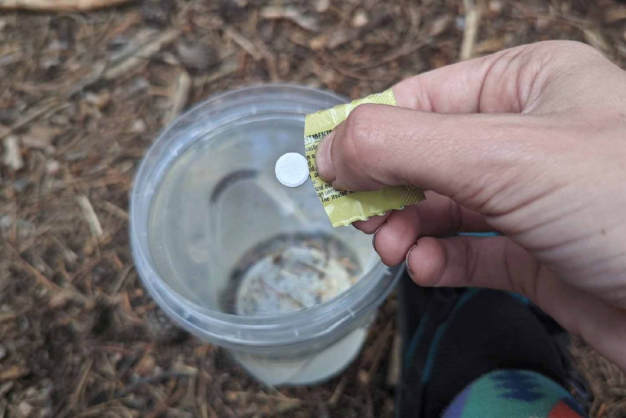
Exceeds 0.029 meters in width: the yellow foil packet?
Yes
